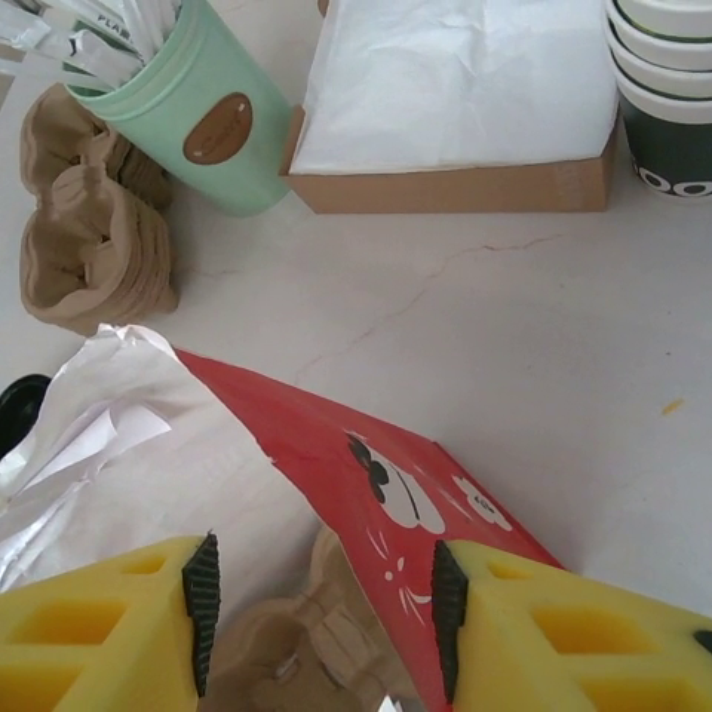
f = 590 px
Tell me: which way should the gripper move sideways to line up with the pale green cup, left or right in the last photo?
Left

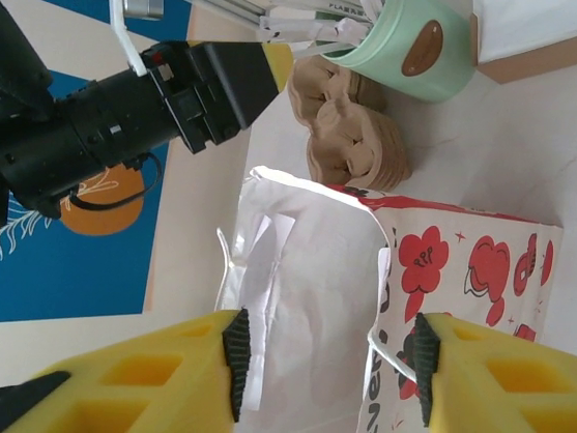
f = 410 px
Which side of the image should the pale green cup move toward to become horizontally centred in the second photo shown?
Left

